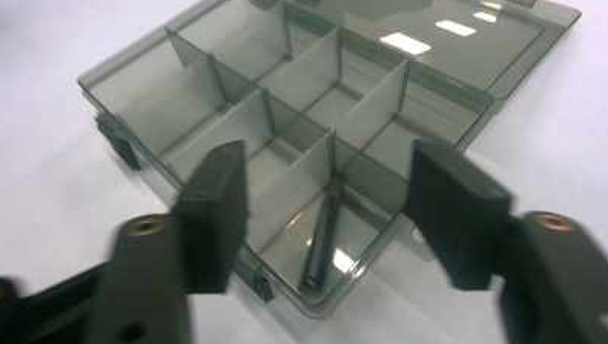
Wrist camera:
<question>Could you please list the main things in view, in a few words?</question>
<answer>Divided plastic box, dark slender object, white surface, gripper fingers</answer>
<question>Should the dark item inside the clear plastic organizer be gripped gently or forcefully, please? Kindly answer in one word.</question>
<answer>Gently</answer>
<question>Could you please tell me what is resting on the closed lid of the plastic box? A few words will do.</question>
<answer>The lid is actually open.</answer>
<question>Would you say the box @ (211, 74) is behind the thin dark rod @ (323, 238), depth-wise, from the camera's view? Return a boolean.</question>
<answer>true</answer>
